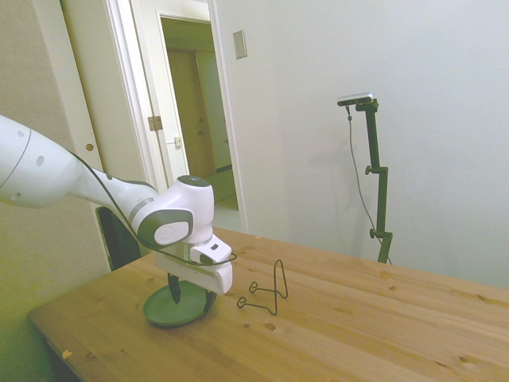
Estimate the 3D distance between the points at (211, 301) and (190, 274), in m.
0.086
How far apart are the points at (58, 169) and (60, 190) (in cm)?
3.2
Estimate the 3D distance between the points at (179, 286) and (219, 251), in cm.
18.2
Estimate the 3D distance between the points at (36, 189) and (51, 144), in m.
0.068
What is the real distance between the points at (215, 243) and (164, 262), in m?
0.148
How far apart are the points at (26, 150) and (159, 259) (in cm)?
40.6
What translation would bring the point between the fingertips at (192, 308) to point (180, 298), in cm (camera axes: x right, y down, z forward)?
-3.2, -1.8, 1.7
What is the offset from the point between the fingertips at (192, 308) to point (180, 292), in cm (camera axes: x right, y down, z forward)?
-3.0, -3.7, 0.9
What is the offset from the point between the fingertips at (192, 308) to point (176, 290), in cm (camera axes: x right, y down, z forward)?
-3.5, -5.0, -1.2
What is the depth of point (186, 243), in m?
0.660
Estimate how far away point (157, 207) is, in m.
0.586
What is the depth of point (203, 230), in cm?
66.2
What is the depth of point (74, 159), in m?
0.475
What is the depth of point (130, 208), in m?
0.612
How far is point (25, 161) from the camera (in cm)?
40.5
